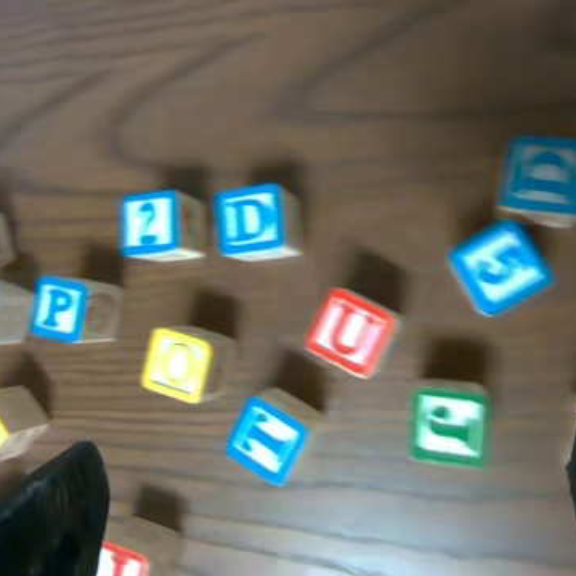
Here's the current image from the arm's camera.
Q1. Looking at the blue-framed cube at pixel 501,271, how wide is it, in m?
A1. roughly 0.032 m

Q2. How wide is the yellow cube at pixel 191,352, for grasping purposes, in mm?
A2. roughly 39 mm

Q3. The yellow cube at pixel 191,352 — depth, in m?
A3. roughly 0.242 m

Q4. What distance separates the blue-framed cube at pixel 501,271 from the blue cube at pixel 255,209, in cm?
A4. roughly 11.0 cm

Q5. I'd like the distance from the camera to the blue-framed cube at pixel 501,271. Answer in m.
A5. roughly 0.209 m

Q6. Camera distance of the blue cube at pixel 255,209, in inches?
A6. roughly 9.3 in

